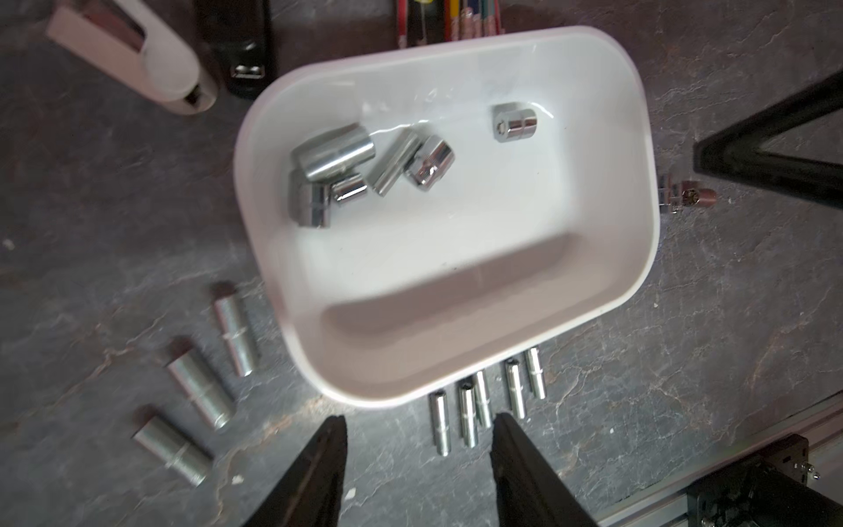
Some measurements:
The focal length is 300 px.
Q1. Determine how far the end effector tips are from the single socket seen at column 513, row 123.
A: 431 millimeters B: 144 millimeters C: 208 millimeters D: 299 millimeters
A1. C

Q2. How much left-right adjustment before the fingers are lined up with the clustered sockets seen at column 333, row 153?
A: 53 millimeters to the right B: 53 millimeters to the left
A2. B

Q3. wrist view, fingers at the clustered sockets seen at column 333, row 153, up or down?
A: up B: down
A3. A

